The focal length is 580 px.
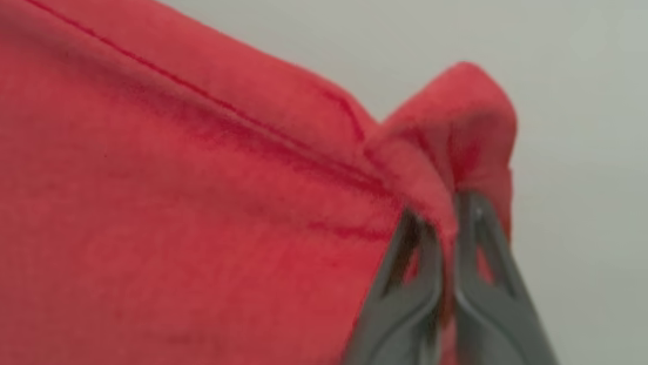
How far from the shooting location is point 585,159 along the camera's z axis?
0.364m

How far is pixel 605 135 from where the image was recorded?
1.154 ft

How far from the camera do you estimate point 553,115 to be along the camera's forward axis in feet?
1.183

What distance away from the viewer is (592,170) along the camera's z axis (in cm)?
36.5

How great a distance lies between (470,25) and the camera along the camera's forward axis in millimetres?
359

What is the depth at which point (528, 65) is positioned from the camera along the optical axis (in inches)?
13.93

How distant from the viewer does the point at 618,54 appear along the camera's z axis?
32.9 centimetres

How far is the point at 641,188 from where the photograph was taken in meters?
0.356

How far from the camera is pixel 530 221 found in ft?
1.315
